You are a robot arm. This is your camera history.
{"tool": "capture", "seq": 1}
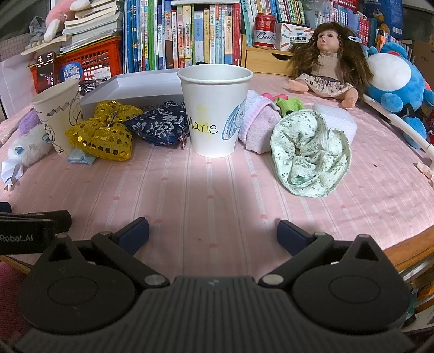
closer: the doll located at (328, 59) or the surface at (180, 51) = the doll located at (328, 59)
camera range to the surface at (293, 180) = 18 cm
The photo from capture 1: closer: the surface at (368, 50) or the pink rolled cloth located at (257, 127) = the pink rolled cloth located at (257, 127)
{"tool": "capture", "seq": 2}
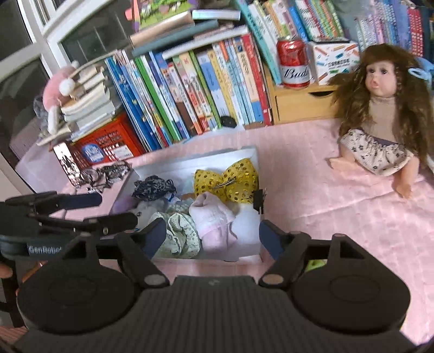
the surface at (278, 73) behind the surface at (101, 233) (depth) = 28 cm
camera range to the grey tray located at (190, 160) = 44 cm
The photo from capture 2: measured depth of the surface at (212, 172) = 35 cm
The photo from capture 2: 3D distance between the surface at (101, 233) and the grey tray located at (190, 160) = 30 cm
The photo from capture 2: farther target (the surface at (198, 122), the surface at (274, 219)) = the surface at (198, 122)
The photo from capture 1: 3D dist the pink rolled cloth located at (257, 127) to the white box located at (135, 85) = 37 cm
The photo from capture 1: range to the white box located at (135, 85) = 44 cm
